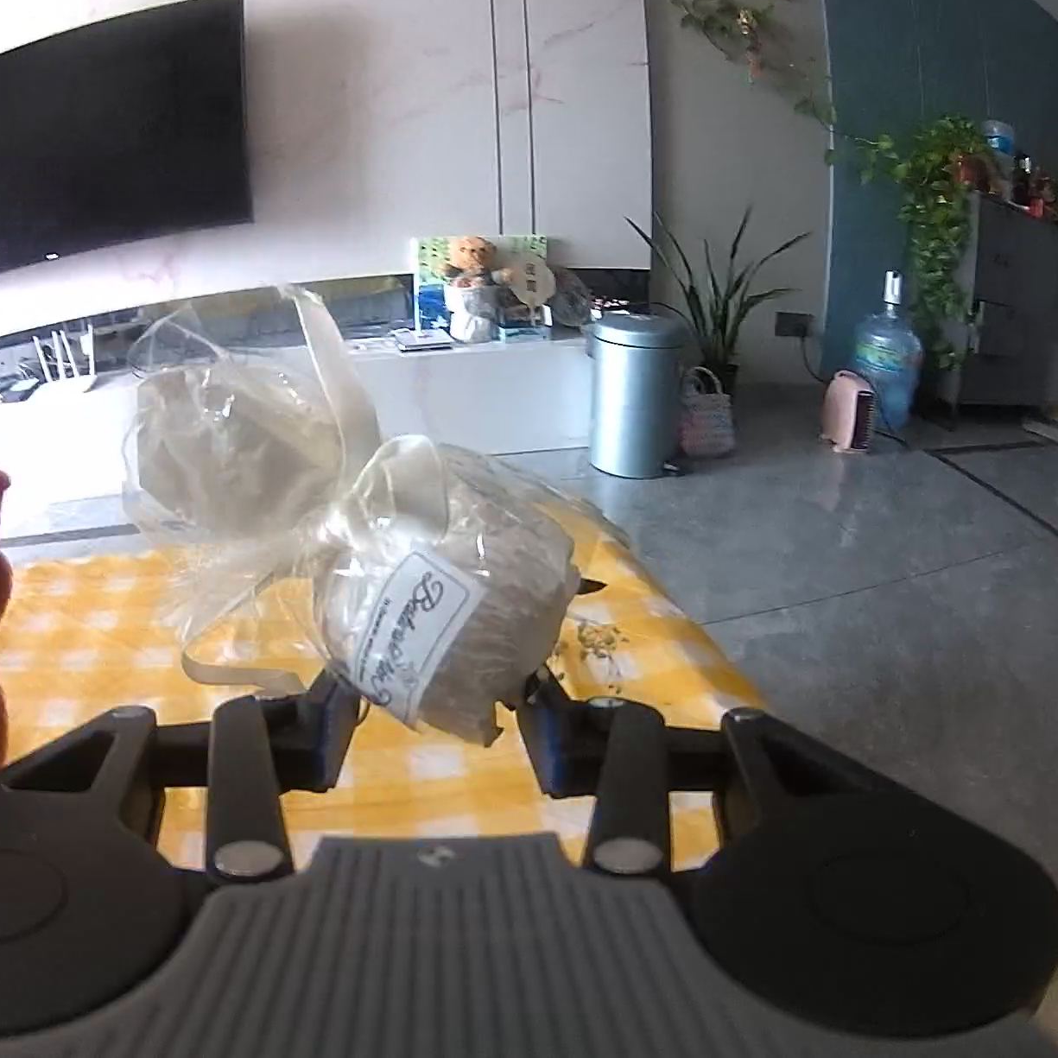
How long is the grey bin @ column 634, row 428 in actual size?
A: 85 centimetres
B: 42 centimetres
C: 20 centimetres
B
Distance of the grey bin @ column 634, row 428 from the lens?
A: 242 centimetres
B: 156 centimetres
B
